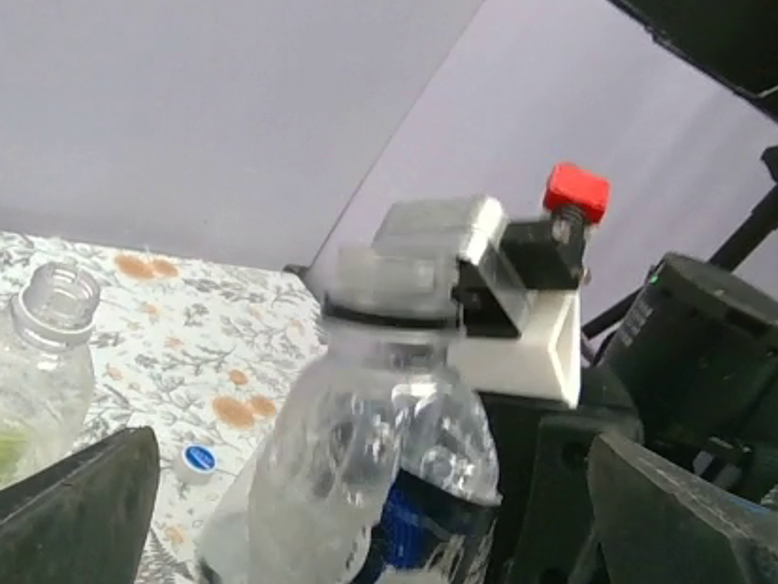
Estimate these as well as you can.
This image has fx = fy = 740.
Which is it for the bottle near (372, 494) to reach the white cap near (196, 458): farther from the camera, or closer to it?
Answer: farther
Is the claw hovering to the left of the white cap near (196, 458)?
Answer: No.
In comparison with the white cap near (196, 458), is the bottle positioned left or right in the photo?
Answer: right
